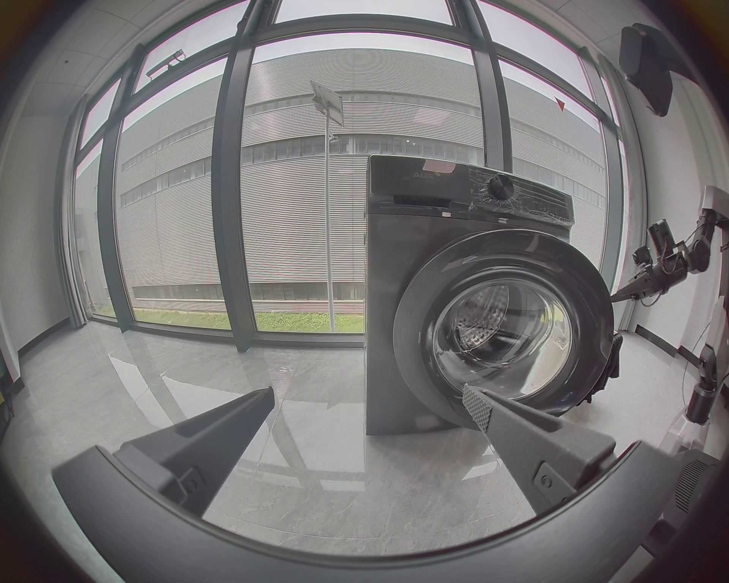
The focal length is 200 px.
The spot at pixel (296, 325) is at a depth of 119.2 cm.
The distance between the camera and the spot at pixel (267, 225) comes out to 99.7 cm.
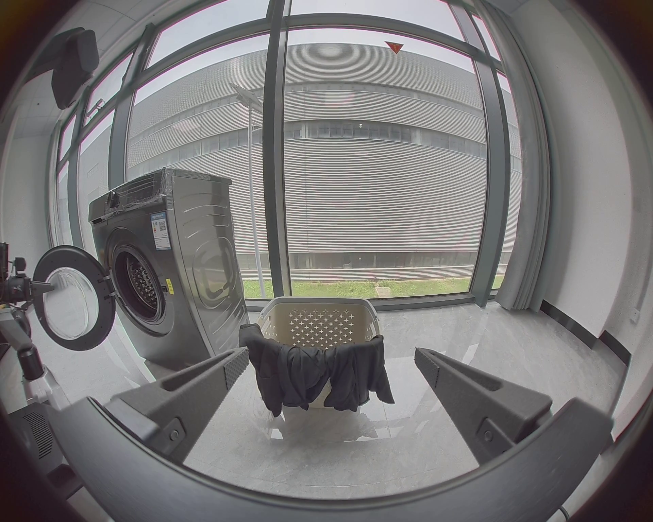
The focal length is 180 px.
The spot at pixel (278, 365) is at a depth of 40.0 cm.
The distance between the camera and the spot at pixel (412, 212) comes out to 102.1 cm.
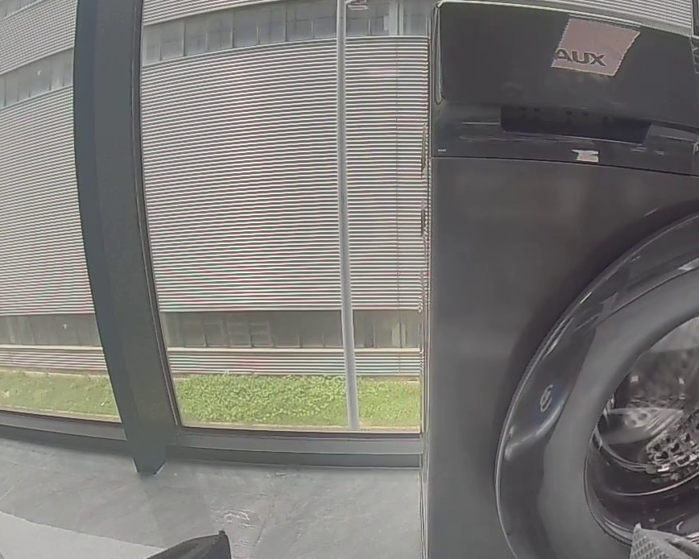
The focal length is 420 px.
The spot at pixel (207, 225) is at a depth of 104.4 cm.
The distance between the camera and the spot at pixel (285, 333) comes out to 107.3 cm.
